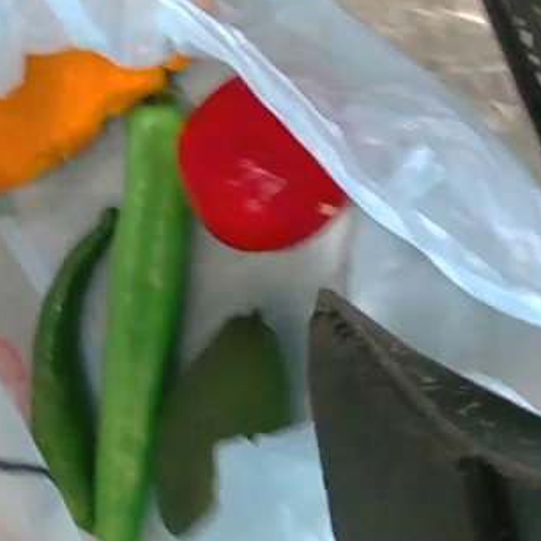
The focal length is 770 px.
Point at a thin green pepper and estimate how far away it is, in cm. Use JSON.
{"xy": [60, 349], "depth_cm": 39.4}
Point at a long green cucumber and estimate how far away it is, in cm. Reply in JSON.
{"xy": [152, 209], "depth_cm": 36.1}
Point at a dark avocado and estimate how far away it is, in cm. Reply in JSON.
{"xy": [230, 393], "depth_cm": 33.1}
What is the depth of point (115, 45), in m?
0.29
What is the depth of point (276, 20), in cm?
35.3
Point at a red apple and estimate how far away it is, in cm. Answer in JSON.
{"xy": [255, 174], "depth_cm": 29.3}
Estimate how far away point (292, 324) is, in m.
0.35
